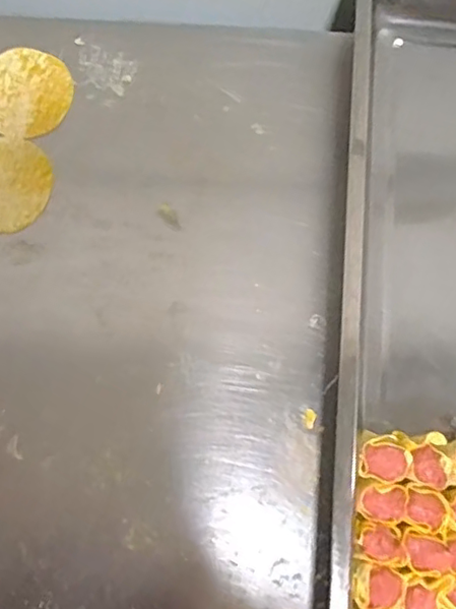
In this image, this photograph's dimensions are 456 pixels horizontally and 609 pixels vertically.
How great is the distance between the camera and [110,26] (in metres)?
0.559

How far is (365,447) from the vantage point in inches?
17.53

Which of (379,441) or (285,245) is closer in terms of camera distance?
(379,441)

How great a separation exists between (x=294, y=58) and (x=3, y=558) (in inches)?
19.04

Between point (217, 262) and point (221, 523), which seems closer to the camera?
point (221, 523)

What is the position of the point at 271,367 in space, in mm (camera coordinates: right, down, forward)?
(34, 50, 489)

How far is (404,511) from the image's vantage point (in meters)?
0.437

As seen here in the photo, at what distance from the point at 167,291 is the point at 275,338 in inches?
3.74

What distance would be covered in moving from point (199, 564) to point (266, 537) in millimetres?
53

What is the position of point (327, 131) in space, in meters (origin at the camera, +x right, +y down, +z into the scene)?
(0.085, -0.150, 0.541)

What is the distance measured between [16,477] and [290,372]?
0.748 feet

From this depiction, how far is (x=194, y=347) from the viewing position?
48.5cm

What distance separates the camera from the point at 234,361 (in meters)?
0.485

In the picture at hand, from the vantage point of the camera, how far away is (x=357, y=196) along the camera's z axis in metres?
0.467

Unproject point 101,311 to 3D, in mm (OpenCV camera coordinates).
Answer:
(-102, 6, 483)

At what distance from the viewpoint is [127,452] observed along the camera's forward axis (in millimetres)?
463

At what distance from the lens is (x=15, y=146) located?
51.4cm

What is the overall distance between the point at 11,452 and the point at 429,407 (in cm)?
32.7

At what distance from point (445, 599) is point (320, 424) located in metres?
0.141

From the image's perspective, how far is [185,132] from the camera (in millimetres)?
530
